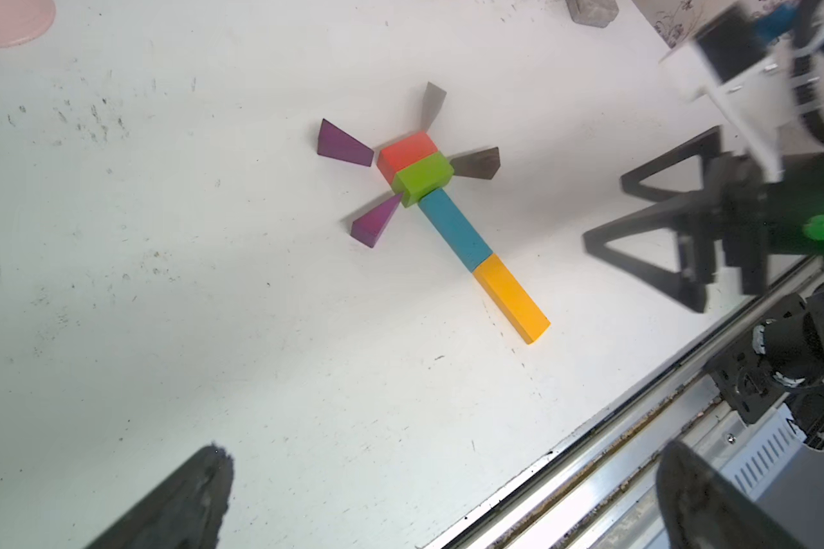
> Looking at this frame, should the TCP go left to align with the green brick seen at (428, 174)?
Yes
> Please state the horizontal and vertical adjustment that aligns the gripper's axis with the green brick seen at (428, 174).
1.7 centimeters left, 8.0 centimeters down
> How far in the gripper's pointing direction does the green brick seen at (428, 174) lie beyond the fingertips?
37.3 centimeters
